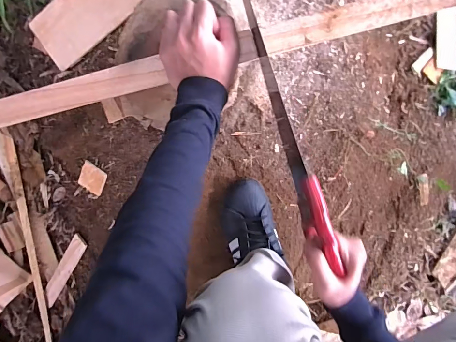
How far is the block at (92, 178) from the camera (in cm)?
69.5
